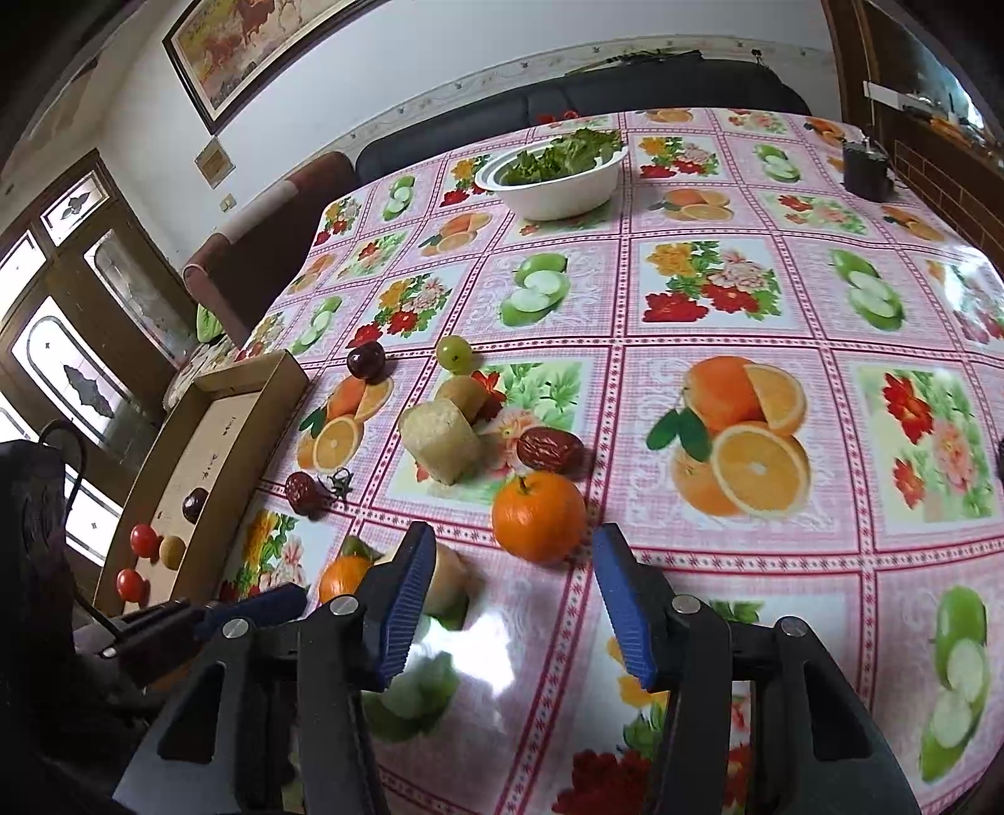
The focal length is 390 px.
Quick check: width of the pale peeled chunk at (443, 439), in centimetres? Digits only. 4.2
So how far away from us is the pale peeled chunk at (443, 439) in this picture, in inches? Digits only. 6.8
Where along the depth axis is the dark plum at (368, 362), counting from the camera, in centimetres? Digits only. 25.5
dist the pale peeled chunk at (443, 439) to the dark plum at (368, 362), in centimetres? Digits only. 12.1
